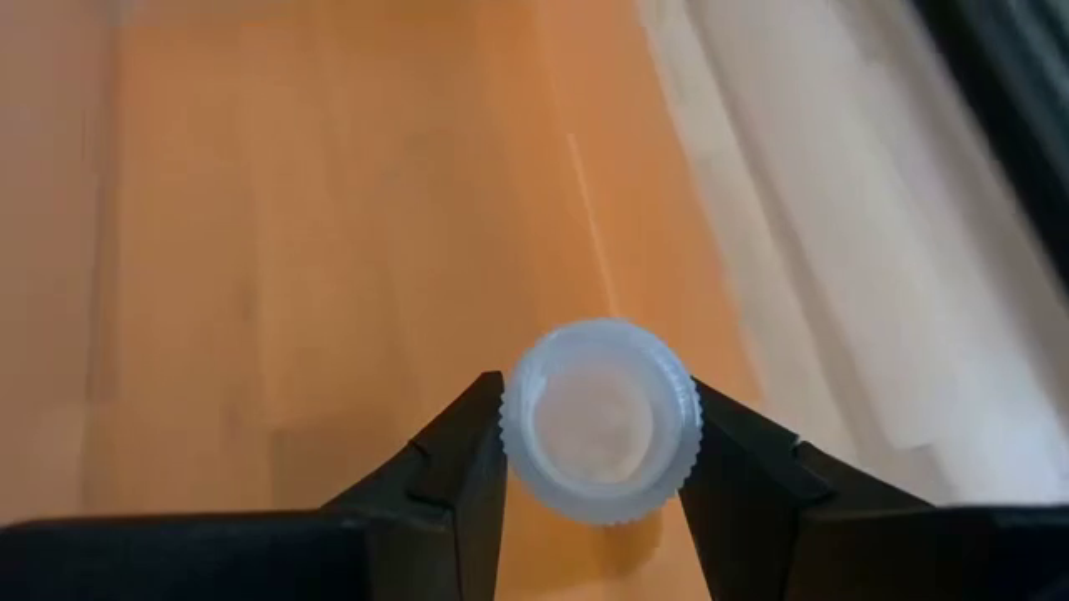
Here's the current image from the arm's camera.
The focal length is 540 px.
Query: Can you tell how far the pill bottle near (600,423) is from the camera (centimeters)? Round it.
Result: Looks like 9cm.
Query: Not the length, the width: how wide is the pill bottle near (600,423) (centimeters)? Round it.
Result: Roughly 3cm.
